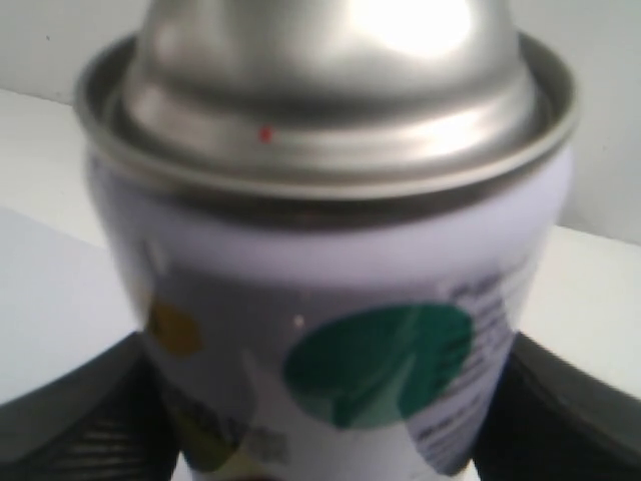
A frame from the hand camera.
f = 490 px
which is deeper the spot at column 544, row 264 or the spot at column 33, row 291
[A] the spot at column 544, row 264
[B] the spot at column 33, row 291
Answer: [A] the spot at column 544, row 264
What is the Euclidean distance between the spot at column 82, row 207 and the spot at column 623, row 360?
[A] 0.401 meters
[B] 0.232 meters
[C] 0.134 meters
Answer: [A] 0.401 meters
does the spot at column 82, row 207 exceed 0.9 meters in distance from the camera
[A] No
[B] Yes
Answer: [A] No
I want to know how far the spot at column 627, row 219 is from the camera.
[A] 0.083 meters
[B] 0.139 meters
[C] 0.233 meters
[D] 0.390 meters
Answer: [D] 0.390 meters
